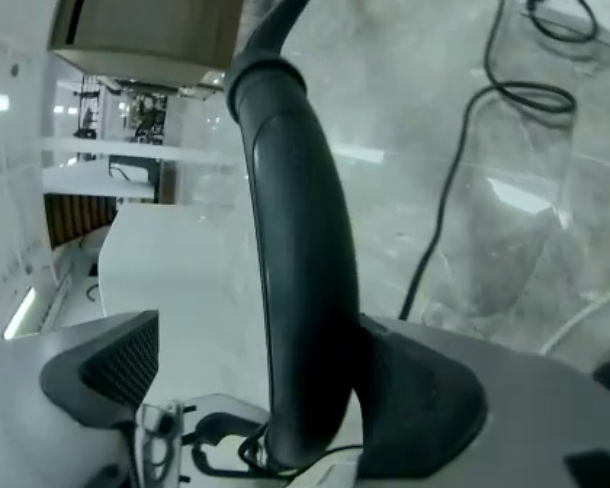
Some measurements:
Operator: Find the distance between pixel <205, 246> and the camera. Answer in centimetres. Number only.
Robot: 104.4
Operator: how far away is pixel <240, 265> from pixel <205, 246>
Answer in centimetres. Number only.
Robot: 29.9
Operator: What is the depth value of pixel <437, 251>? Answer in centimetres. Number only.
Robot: 29.7
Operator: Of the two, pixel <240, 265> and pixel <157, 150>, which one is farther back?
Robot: pixel <157, 150>
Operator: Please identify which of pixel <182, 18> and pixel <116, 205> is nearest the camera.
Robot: pixel <182, 18>
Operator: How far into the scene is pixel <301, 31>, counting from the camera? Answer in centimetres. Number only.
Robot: 44.4
